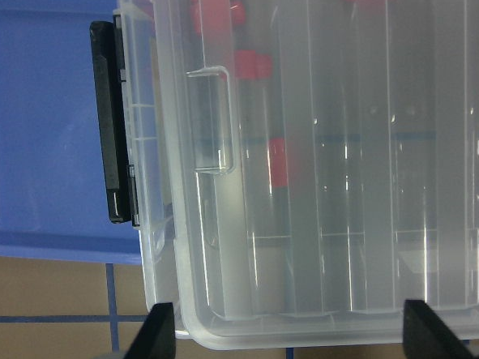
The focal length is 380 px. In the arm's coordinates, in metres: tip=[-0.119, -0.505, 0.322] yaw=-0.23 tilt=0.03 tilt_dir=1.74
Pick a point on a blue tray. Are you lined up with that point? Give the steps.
Blue tray: pixel (50, 192)
Where the gripper would land: (271, 196)
Offset right in the image ≈ -0.288 m
Offset up in the image ≈ 0.011 m
Image right, in the arm's axes = (cos(yaw), sin(yaw)) = (cos(-0.23), sin(-0.23)) = (0.974, -0.228)
Image up, in the arm's axes = (-sin(yaw), cos(yaw)) = (0.228, 0.974)
Move = offset right × image right + offset up × image up = -0.288 × (0.974, -0.228) + 0.011 × (0.228, 0.974) = (-0.278, 0.076) m
Target = tip + move = (-0.119, -0.505) + (-0.278, 0.076) = (-0.397, -0.429) m
Distance to move = √((-0.278)² + 0.076²) = 0.288 m
Lined up (within 0.02 m)? 0.288 ≥ 0.02, so no
